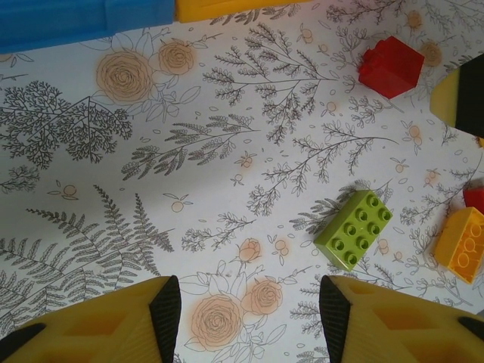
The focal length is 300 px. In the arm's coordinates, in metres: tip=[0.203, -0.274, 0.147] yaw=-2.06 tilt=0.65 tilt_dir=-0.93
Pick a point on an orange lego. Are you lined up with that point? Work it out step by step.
Orange lego: pixel (459, 249)
Going straight down, the gripper lands at: (195, 250)
Error right in the picture ≈ 0.236 m
Error up in the picture ≈ -0.009 m
Picture right, in the arm's axes = (cos(yaw), sin(yaw)) = (cos(-2.06), sin(-2.06)) = (-0.470, -0.883)
Picture up, in the arm's axes = (-sin(yaw), cos(yaw)) = (0.883, -0.470)
Move = error right × picture right + error up × picture up = 0.236 × (-0.470, -0.883) + (-0.009) × (0.883, -0.470) = (-0.119, -0.204) m
New position = tip + move = (0.203, -0.274) + (-0.119, -0.204) = (0.084, -0.478) m
Length of the move = √((-0.119)² + (-0.204)²) = 0.236 m
Lined up (within 0.02 m)? 0.236 ≥ 0.02, so no
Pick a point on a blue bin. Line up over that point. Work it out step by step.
Blue bin: pixel (32, 24)
Going straight down, the gripper lands at: (195, 250)
Error right in the picture ≈ -0.098 m
Error up in the picture ≈ 0.135 m
Picture right, in the arm's axes = (cos(yaw), sin(yaw)) = (cos(-2.06), sin(-2.06)) = (-0.470, -0.883)
Picture up, in the arm's axes = (-sin(yaw), cos(yaw)) = (0.883, -0.470)
Move = error right × picture right + error up × picture up = -0.098 × (-0.470, -0.883) + 0.135 × (0.883, -0.470) = (0.165, 0.023) m
New position = tip + move = (0.203, -0.274) + (0.165, 0.023) = (0.368, -0.251) m
Length of the move = √(0.165² + 0.023²) = 0.167 m
Lined up to begin with (within 0.02 m)? 0.167 ≥ 0.02, so no
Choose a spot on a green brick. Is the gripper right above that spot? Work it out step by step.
Green brick: pixel (349, 236)
Going straight down, the gripper lands at: (195, 250)
Error right in the picture ≈ 0.117 m
Error up in the picture ≈ 0.007 m
Picture right, in the arm's axes = (cos(yaw), sin(yaw)) = (cos(-2.06), sin(-2.06)) = (-0.470, -0.883)
Picture up, in the arm's axes = (-sin(yaw), cos(yaw)) = (0.883, -0.470)
Move = error right × picture right + error up × picture up = 0.117 × (-0.470, -0.883) + 0.007 × (0.883, -0.470) = (-0.049, -0.107) m
New position = tip + move = (0.203, -0.274) + (-0.049, -0.107) = (0.154, -0.381) m
Length of the move = √((-0.049)² + (-0.107)²) = 0.118 m
Lined up (within 0.02 m)? 0.118 ≥ 0.02, so no
